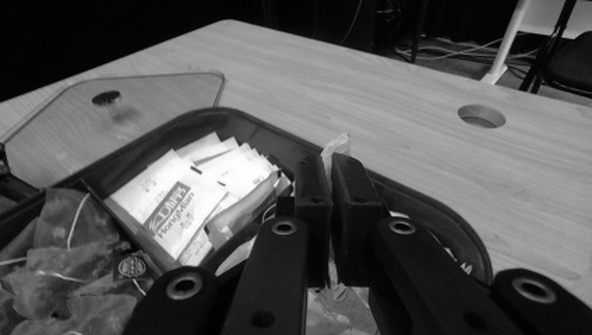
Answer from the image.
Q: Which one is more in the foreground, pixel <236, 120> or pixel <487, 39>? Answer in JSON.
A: {"value": "pixel <236, 120>"}
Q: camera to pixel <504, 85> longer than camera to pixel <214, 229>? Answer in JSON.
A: {"value": true}
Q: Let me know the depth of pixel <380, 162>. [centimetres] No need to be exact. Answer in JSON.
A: {"value_cm": 30}
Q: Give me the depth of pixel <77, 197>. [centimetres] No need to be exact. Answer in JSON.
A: {"value_cm": 20}
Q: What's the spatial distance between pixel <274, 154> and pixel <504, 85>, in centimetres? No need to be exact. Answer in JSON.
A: {"value_cm": 171}
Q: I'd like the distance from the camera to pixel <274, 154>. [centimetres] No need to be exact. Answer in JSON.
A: {"value_cm": 26}
